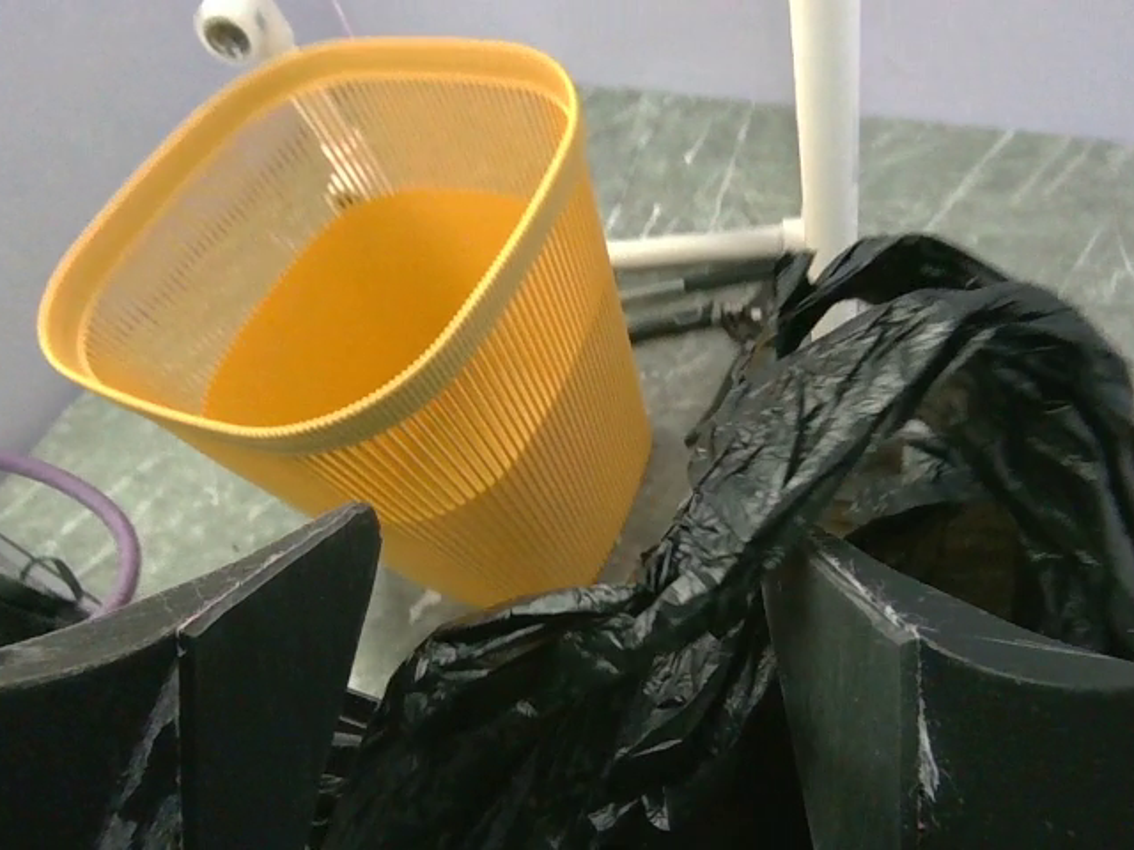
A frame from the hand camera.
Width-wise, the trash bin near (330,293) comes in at three hundred twenty-six millimetres.
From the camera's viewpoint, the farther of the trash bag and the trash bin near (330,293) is the trash bin.
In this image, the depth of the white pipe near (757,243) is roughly six hundred forty-nine millimetres.
